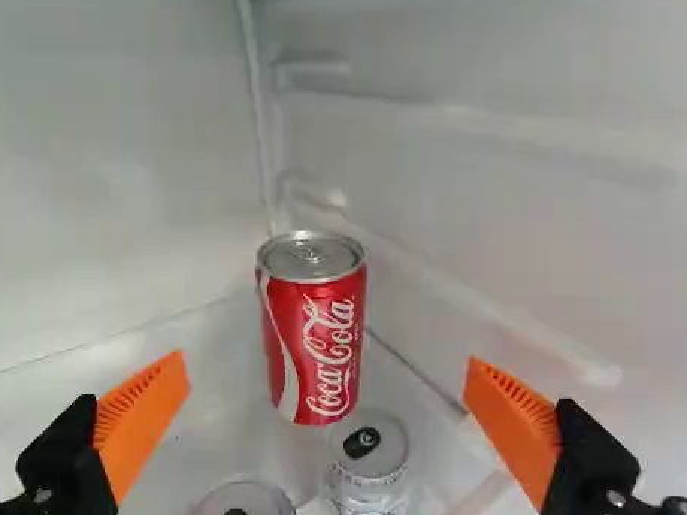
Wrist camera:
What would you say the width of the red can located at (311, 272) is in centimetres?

5.1

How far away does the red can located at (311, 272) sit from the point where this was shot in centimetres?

16.4

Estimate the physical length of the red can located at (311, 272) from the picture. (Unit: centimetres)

11.0

